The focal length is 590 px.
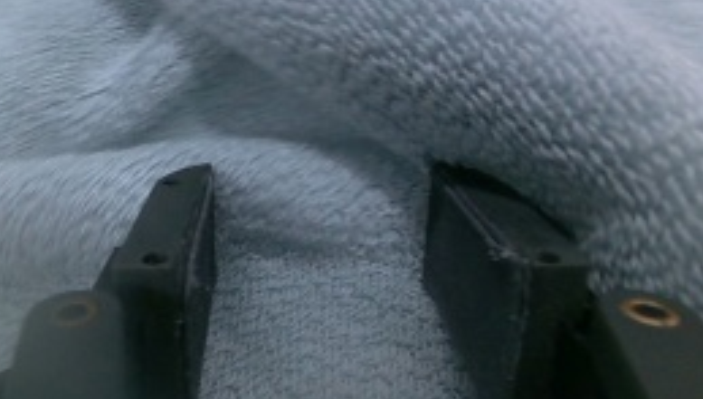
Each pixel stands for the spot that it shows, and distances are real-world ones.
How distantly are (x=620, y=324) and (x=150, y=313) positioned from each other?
0.055 meters

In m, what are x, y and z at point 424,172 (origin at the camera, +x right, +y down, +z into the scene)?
(0.013, -0.005, 0.107)

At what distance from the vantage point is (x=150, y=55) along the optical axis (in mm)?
121

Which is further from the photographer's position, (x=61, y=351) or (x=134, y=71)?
(x=134, y=71)

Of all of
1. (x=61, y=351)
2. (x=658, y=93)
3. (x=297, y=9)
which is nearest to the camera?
(x=61, y=351)

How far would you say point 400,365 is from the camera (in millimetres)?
96

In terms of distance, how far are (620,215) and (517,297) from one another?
2.2cm

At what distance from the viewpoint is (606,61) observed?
0.088 metres

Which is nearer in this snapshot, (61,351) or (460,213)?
(61,351)

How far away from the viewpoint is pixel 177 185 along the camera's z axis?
9.4 cm

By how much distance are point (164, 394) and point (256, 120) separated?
59mm

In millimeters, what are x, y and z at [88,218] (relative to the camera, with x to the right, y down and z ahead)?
(-47, 3, 100)

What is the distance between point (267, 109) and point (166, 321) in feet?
0.180

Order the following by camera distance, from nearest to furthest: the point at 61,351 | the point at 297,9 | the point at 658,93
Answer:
the point at 61,351
the point at 658,93
the point at 297,9

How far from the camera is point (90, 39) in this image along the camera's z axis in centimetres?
13.6

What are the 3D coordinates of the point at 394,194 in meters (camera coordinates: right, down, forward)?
(0.007, -0.001, 0.106)

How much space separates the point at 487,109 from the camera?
0.089 meters

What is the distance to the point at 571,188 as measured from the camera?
0.089 m

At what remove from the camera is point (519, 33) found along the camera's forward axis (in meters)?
0.094

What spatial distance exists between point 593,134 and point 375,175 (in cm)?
3.7

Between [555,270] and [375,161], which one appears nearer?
[555,270]

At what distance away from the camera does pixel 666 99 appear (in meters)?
0.084

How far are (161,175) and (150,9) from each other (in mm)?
51
